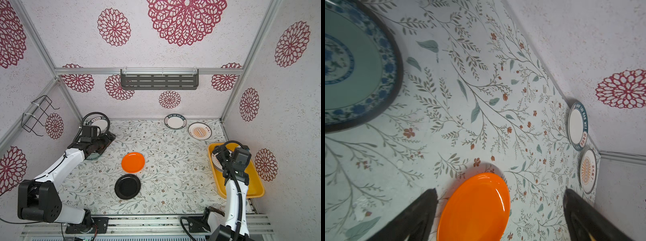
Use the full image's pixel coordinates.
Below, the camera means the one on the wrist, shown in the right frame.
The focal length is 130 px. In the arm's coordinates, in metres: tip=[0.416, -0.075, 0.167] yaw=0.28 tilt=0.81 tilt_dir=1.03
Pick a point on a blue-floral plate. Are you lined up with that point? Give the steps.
Blue-floral plate: pixel (349, 62)
Where the gripper would land if lowered straight down: (436, 157)
Error right in the image ≈ -0.102 m
Error up in the image ≈ 0.120 m
Image right, in the arm's axes = (cos(yaw), sin(yaw)) = (cos(0.28), sin(0.28)) = (0.961, 0.276)
Image up, in the arm's axes = (-sin(yaw), cos(yaw)) = (-0.276, 0.961)
Move = error right * image right + error up * image up = -0.102 * (0.961, 0.276) + 0.120 * (-0.276, 0.961) = (-0.131, 0.087) m
Goal = tip + move = (0.416, -0.075) + (-0.131, 0.087) = (0.285, 0.012) m
Length of the move = sqrt((-0.131)^2 + 0.087^2) = 0.157 m
Lined up (within 0.02 m)? 0.157 >= 0.02, so no
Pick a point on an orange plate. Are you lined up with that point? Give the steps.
Orange plate: pixel (474, 208)
Where the gripper would land if lowered straight down: (436, 157)
Error right in the image ≈ 0.069 m
Error up in the image ≈ -0.101 m
Image right, in the arm's axes = (cos(yaw), sin(yaw)) = (cos(0.28), sin(0.28)) = (0.961, 0.276)
Image up, in the arm's axes = (-sin(yaw), cos(yaw)) = (-0.276, 0.961)
Move = error right * image right + error up * image up = 0.069 * (0.961, 0.276) + (-0.101) * (-0.276, 0.961) = (0.094, -0.078) m
Goal = tip + move = (0.416, -0.075) + (0.094, -0.078) = (0.510, -0.153) m
Length of the move = sqrt(0.094^2 + (-0.078)^2) = 0.122 m
Lined up (within 0.02 m)? 0.122 >= 0.02, so no
